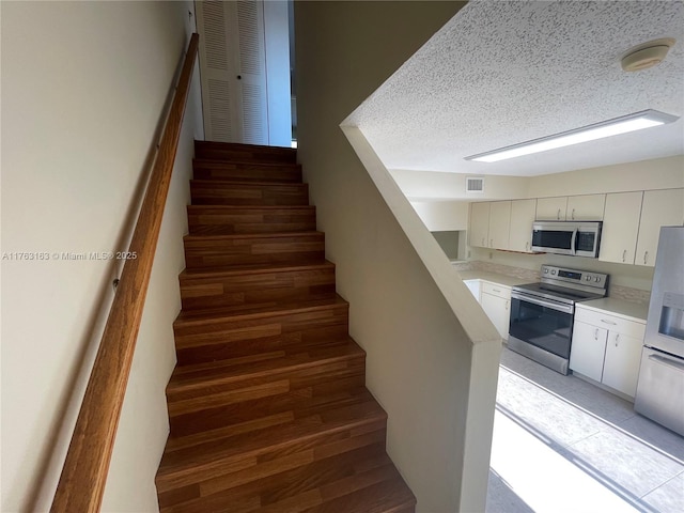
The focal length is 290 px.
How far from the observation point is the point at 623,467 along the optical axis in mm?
2131

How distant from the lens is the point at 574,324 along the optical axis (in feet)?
10.7

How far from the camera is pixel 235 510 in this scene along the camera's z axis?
1.15 m

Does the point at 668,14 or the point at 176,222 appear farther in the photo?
the point at 176,222

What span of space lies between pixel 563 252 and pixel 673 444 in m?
1.93

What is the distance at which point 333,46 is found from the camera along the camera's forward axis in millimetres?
1758

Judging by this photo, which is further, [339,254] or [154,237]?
[339,254]

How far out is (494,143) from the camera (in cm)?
216

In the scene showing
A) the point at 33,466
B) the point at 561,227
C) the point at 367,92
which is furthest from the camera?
the point at 561,227

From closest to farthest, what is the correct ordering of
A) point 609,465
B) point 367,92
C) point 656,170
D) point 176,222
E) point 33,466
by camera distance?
point 33,466 < point 367,92 < point 176,222 < point 609,465 < point 656,170

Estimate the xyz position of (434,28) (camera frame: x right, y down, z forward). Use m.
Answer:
(0.27, -0.67, 0.84)

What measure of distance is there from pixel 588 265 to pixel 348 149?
371 cm

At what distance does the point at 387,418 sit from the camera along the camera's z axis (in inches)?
53.8

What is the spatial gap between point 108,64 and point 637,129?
277 cm

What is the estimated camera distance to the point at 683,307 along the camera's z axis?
7.66 feet

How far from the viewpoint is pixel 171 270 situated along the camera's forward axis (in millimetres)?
1446

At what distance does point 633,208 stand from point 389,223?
3199 mm

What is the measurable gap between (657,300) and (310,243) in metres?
3.04

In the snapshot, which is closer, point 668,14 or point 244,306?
point 668,14

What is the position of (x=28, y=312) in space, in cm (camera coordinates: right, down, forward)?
(-54, 10, 50)

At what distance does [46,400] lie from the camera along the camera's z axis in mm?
527

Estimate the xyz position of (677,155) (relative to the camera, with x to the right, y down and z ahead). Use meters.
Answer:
(3.00, -0.90, 2.56)

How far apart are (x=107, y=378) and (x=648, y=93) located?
2.24m
